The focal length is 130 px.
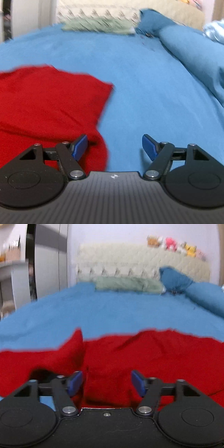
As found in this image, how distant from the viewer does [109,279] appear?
1.082 metres

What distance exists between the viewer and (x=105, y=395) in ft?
0.524

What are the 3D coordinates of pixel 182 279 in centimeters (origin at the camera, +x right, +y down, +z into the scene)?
(77.5, -62.9, 114.7)

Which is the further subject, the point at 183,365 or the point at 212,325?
the point at 212,325

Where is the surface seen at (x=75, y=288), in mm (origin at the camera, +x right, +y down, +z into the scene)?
(-297, -400, 982)

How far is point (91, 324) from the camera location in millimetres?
392

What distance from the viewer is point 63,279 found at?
138.2cm

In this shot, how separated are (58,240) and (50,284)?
568 mm

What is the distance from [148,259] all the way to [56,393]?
5.152ft

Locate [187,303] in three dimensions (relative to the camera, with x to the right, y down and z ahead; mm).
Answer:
(591, -261, 845)

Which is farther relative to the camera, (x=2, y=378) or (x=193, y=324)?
(x=193, y=324)

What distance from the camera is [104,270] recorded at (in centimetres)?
133.0

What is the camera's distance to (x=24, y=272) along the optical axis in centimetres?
64.7

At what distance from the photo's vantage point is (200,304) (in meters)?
0.778

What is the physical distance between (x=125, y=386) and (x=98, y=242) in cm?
169.2

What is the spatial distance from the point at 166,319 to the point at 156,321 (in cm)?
6.5

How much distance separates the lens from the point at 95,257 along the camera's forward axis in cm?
129.1

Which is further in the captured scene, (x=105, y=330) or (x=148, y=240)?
(x=148, y=240)

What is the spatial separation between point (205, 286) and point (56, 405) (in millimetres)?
1134

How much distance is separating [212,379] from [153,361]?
0.136 m

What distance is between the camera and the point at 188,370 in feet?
0.709

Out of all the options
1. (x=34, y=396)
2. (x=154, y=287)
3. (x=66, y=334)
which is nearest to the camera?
(x=34, y=396)

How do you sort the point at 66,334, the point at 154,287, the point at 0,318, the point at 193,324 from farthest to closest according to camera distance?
the point at 154,287 → the point at 0,318 → the point at 193,324 → the point at 66,334
